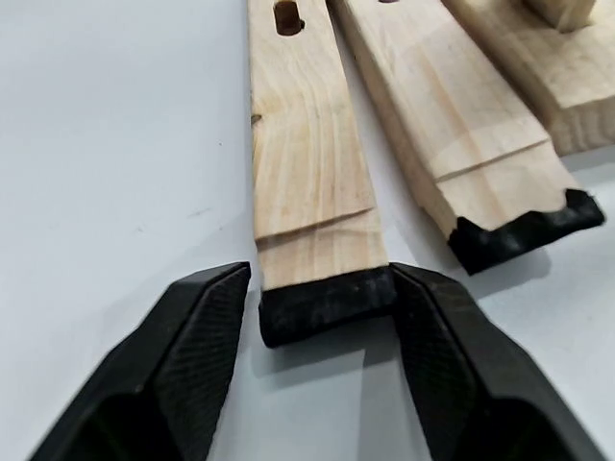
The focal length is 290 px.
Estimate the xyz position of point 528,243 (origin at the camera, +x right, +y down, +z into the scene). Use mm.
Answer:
(60, -2, 81)

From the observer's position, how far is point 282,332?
78 millimetres

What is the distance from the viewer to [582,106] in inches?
3.67

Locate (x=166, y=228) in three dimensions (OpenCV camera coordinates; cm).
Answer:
(-6.0, -0.9, 11.8)

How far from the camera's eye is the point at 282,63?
0.117 m

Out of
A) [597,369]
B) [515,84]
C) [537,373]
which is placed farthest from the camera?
[515,84]

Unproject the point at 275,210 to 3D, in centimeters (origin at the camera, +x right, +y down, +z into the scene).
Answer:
(-1.2, -1.3, 9.0)

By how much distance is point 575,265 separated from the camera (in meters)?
0.090

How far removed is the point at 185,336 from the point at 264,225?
4.0 cm

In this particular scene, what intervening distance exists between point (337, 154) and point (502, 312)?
0.232 ft

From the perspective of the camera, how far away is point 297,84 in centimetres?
11.1

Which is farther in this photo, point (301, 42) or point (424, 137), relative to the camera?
point (301, 42)

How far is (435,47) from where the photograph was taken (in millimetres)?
117

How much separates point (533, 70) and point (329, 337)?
0.385ft

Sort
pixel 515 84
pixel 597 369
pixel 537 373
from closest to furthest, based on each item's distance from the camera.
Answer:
pixel 537 373, pixel 597 369, pixel 515 84

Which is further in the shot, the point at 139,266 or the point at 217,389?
the point at 139,266

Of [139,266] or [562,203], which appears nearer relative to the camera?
[562,203]

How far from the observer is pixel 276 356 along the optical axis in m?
0.093

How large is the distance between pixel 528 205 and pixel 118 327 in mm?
138

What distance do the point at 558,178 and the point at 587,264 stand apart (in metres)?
0.029

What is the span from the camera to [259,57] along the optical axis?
4.75 inches

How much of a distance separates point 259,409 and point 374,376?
35mm

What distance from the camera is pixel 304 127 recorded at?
0.338ft
